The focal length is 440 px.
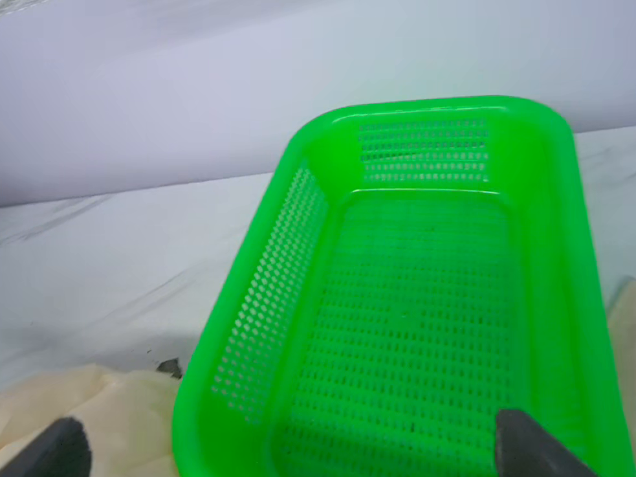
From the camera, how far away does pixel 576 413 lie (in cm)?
27.1

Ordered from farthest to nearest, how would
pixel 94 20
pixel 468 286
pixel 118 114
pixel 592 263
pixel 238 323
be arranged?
pixel 118 114
pixel 94 20
pixel 468 286
pixel 238 323
pixel 592 263

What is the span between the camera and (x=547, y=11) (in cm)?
44.1

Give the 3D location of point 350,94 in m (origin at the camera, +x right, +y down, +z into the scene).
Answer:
(0.039, -0.170, 0.531)

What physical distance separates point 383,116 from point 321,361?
0.797ft

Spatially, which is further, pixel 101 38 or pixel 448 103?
pixel 101 38

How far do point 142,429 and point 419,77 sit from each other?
434 millimetres

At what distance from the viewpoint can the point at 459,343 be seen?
0.389 metres

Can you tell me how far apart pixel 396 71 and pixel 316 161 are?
140mm

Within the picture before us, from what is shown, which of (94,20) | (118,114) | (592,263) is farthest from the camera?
(118,114)

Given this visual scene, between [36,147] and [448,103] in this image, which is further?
[36,147]

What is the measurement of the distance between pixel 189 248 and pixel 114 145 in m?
0.218

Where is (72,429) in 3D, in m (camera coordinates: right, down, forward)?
(-0.053, 0.038, 0.094)

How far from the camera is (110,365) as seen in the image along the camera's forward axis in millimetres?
471

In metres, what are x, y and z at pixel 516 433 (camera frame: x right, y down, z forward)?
(0.039, 0.035, 0.094)

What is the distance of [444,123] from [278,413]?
0.307 m

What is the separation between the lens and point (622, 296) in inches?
14.98

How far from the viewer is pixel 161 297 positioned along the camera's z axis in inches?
20.20

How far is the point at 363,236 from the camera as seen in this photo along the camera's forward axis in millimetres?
488

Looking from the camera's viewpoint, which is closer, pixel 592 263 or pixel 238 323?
pixel 592 263

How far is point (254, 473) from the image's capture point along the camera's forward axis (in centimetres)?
34.2

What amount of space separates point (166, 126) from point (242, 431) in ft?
1.342

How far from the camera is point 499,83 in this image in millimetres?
503
